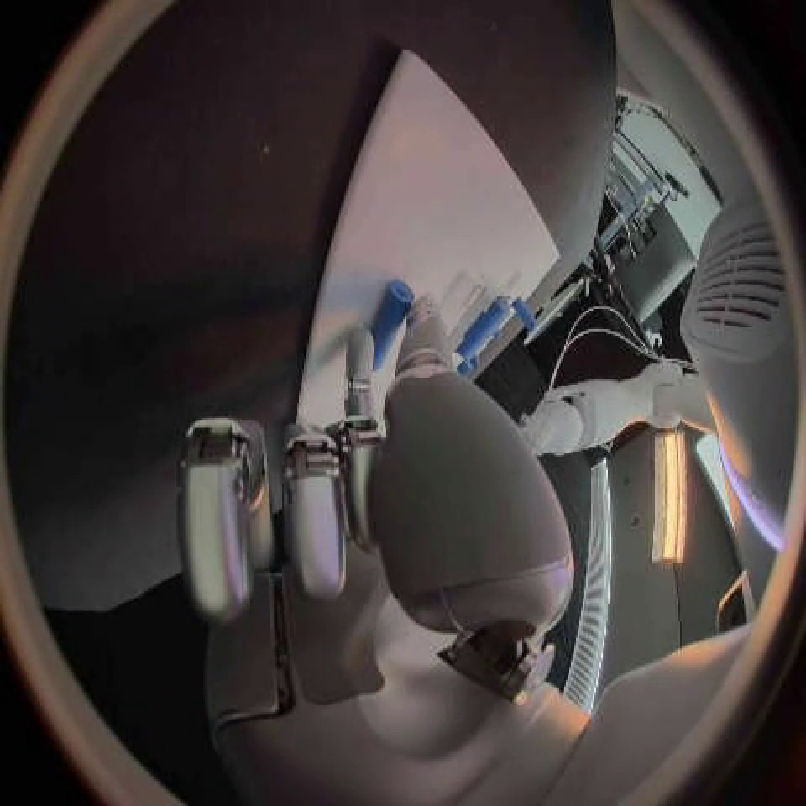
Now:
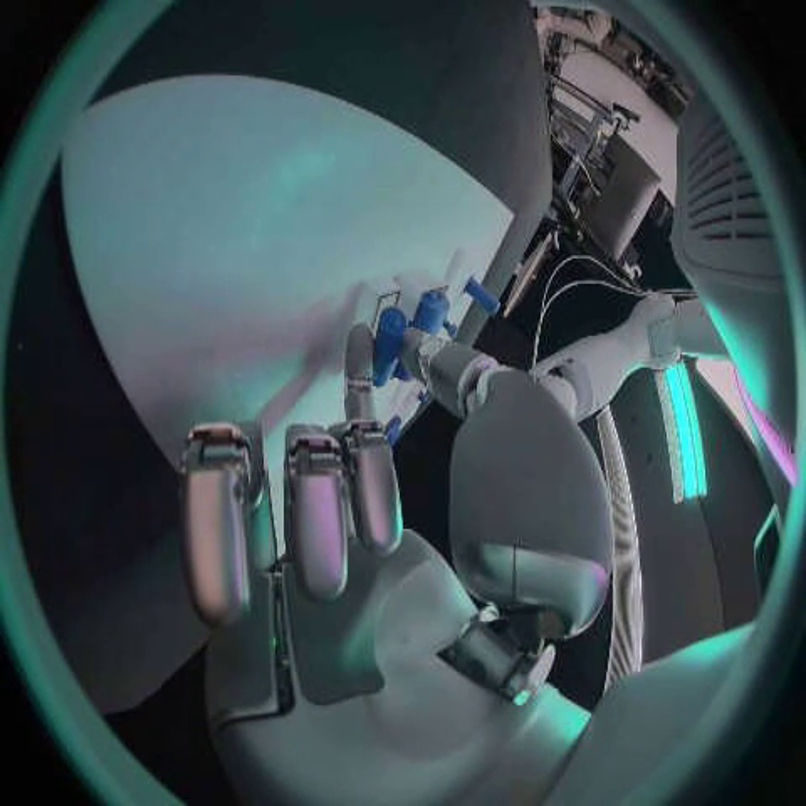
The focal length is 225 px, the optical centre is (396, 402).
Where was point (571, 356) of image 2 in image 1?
[584, 391]
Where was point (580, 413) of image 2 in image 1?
[583, 443]
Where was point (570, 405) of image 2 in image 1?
[574, 430]
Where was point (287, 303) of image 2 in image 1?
[430, 263]
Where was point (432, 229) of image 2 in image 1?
[511, 250]
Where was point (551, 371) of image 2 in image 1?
[564, 398]
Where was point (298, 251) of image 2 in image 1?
[451, 232]
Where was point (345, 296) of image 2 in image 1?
[454, 275]
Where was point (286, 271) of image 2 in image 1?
[440, 242]
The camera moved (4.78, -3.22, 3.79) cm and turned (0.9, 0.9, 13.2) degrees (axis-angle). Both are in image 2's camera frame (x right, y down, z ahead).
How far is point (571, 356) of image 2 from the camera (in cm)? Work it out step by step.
Same point in image 1: (584, 391)
Lens distortion: too large to triangulate
Depth: about 31.8 cm
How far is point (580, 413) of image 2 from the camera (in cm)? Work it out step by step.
Same point in image 1: (583, 443)
Lens distortion: too large to triangulate
Depth: about 31.2 cm
